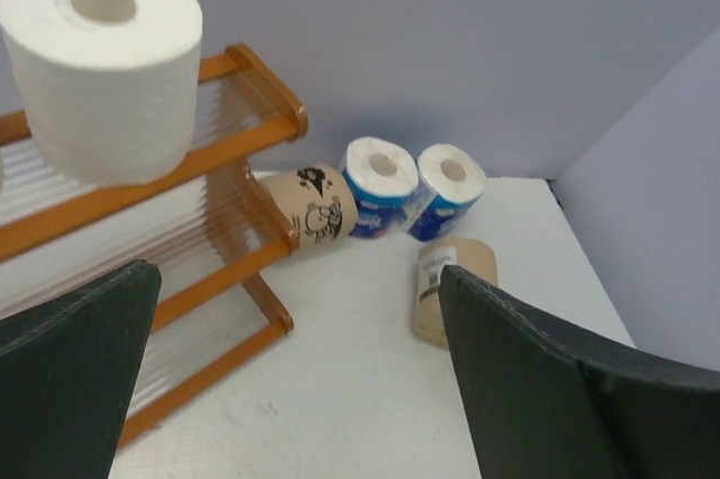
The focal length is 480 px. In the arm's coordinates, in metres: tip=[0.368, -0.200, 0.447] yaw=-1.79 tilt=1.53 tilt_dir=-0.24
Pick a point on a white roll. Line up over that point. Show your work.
White roll: at (100, 19)
Where the gripper would land: below the picture
Offset right in the picture ≈ -0.109 m
Offset up in the picture ≈ 0.187 m
Picture right, in the arm's axes = (cos(yaw), sin(yaw)) = (cos(-1.79), sin(-1.79)) = (-0.217, -0.976)
Picture up, in the arm's axes = (-sin(yaw), cos(yaw)) = (0.976, -0.217)
Move = offset right * picture right + offset up * picture up = -0.109 * (-0.217, -0.976) + 0.187 * (0.976, -0.217) = (0.206, 0.066) m
Target = tip + move = (0.368, -0.200) + (0.206, 0.066) = (0.574, -0.134) m
Distance to move = sqrt(0.206^2 + 0.066^2) = 0.216 m
Lined up to begin with (within 0.02 m)? 0.216 >= 0.02, so no
